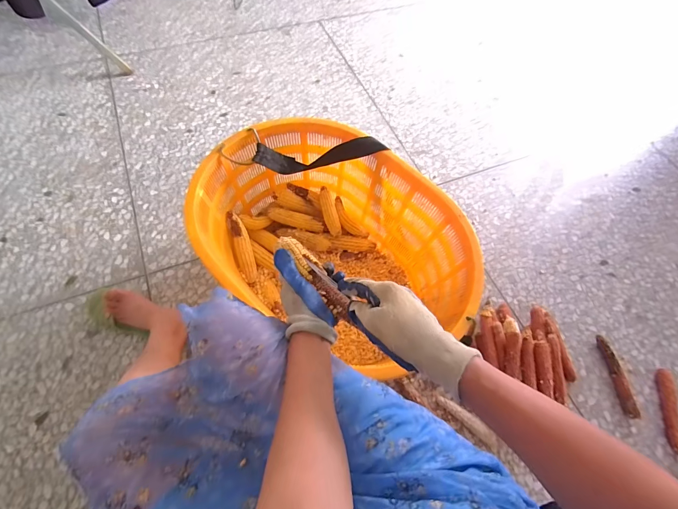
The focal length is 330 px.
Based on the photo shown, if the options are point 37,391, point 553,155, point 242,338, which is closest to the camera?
point 242,338

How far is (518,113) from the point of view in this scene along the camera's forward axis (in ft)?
4.560

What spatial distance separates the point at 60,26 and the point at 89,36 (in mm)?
500

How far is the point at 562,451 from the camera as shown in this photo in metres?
0.265

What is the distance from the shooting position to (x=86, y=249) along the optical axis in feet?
3.252

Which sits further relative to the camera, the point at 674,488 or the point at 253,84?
the point at 253,84

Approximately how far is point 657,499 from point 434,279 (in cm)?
59.4

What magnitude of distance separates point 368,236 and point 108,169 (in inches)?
35.88

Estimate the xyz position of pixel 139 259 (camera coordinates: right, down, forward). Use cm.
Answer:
(-58.4, 1.5, 98.1)

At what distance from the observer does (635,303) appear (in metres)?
1.016

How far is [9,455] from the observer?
74.9cm

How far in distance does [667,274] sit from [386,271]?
0.930 meters

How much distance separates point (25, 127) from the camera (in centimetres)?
120.5

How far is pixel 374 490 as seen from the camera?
37.3 centimetres

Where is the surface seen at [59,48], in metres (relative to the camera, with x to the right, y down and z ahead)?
(-1.214, -0.893, 1.452)

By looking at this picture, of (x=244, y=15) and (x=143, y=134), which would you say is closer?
(x=143, y=134)

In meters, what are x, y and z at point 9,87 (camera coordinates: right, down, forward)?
(-1.278, -0.646, 1.299)

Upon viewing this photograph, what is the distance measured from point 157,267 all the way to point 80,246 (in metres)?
0.249

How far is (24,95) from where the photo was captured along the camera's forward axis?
128.3 cm

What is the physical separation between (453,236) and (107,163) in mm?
1153

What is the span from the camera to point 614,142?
137.0 cm

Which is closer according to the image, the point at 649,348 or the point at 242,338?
the point at 242,338

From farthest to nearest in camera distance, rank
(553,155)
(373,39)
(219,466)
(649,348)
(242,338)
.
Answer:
(373,39), (553,155), (649,348), (219,466), (242,338)
